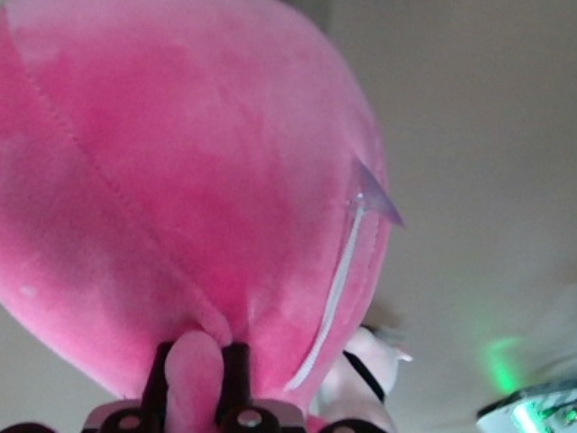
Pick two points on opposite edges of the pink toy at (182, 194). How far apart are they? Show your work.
True size ≈ 12.7 cm
Opposite edges: (23, 323), (343, 65)
Apparent size = √((343 - 23)² + (323 - 65)²) = 411 px
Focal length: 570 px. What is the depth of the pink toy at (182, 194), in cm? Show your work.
Depth = focal length · true size / apparent size = 570 · 12.7 / 411 = 17.6 cm
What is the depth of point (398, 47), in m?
0.354
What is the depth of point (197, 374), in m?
0.129
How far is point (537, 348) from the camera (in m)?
0.942
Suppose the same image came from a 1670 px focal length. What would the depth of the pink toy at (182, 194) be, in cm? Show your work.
Depth = focal length · true size / apparent size = 1670 · 12.7 / 411 = 51.6 cm
